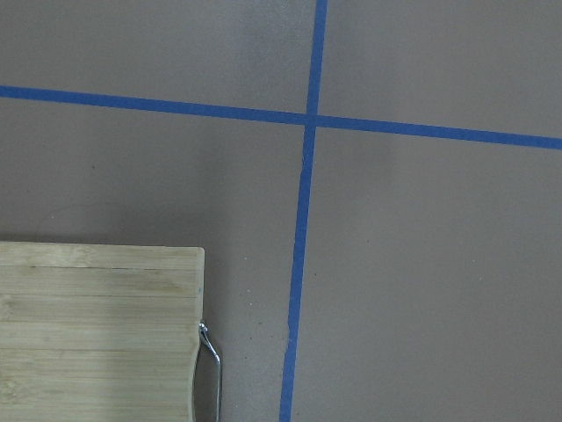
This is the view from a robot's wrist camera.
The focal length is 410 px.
The distance from the camera to the spot at pixel (9, 384) is 33.6 cm.
The distance from the camera to the spot at pixel (157, 56) is 36.8 cm.
The distance from the camera to the spot at pixel (502, 178) is 38.1 cm.
The distance from the camera to the spot at pixel (319, 66) is 37.5 cm.
The distance from the camera to the spot at pixel (63, 343) is 34.0 cm.
The distance from the camera to the spot at pixel (281, 289) is 36.8 cm.
